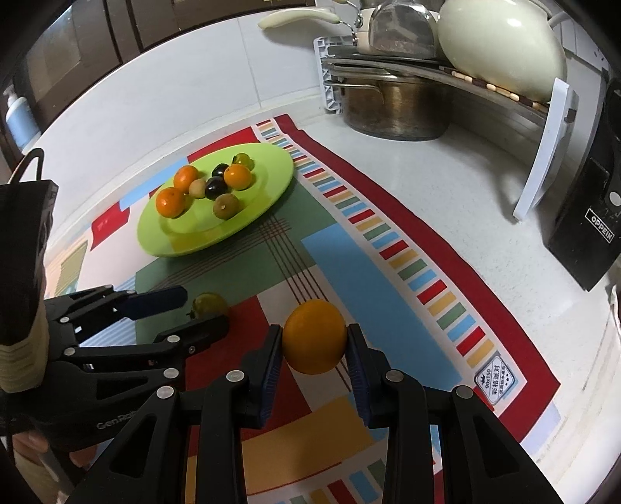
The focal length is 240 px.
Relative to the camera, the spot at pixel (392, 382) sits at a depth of 7.3 centimeters.
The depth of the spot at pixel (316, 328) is 10.6 centimeters.
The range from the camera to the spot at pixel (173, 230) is 25.1 centimeters.
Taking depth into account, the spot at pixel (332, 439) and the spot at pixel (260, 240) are 17.9 centimeters apart.
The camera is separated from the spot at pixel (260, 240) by 22.3 centimeters.
